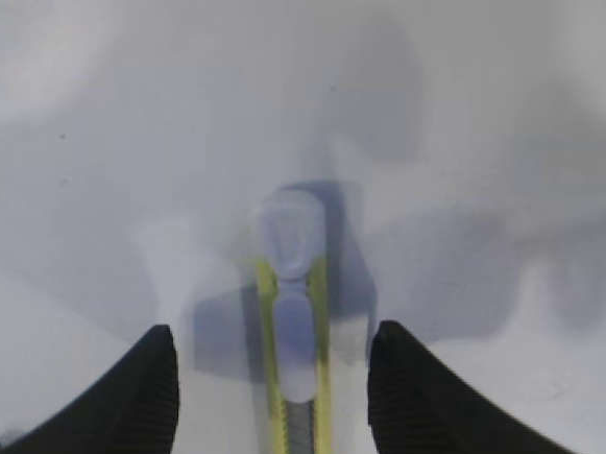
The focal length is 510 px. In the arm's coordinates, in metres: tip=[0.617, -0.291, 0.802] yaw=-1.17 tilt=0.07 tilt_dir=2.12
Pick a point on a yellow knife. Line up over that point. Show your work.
Yellow knife: at (293, 416)
Where the gripper would land: (269, 338)
Offset right in the picture ≈ 0.007 m
Offset up in the picture ≈ -0.018 m
Picture right, in the arm's axes = (cos(yaw), sin(yaw)) = (cos(-1.17), sin(-1.17)) = (0.390, -0.921)
Picture up, in the arm's axes = (-sin(yaw), cos(yaw)) = (0.921, 0.390)
Move = offset right × picture right + offset up × picture up = 0.007 × (0.390, -0.921) + (-0.018) × (0.921, 0.390) = (-0.014, -0.013) m
Target = tip + move = (0.617, -0.291) + (-0.014, -0.013) = (0.603, -0.304) m
Distance to move = √((-0.014)² + (-0.013)²) = 0.019 m
Lined up already (within 0.02 m)? 0.019 < 0.02, so yes
